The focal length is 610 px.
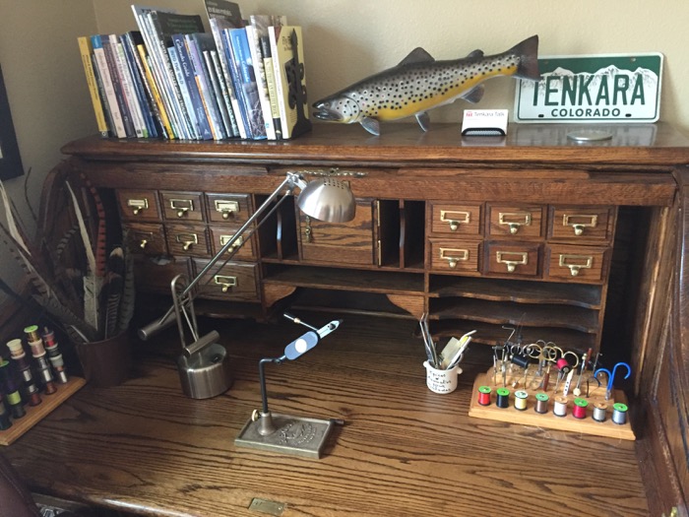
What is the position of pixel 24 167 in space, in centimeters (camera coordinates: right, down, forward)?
(-78, -22, 147)

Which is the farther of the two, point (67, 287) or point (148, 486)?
point (67, 287)

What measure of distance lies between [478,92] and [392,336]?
613 mm

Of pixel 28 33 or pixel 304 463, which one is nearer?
pixel 304 463

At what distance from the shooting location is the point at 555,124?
4.59 feet

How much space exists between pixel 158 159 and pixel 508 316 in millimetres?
843

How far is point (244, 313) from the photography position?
4.79ft

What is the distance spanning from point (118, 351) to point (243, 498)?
52cm

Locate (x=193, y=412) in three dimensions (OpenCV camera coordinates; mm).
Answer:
(-310, 315, 1243)

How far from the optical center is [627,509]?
0.95 meters

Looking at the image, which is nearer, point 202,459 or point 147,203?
point 202,459

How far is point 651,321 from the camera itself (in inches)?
45.0

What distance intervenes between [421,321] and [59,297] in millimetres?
773

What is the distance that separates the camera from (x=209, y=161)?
1330 mm

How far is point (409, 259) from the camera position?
1.32 m

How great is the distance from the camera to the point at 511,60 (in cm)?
132

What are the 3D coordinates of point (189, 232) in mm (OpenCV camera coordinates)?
(-356, -59, 1393)

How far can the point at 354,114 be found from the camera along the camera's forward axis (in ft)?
4.34

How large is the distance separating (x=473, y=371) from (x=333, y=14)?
0.92m

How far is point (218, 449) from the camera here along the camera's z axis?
1.13 meters

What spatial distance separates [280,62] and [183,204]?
0.38 m
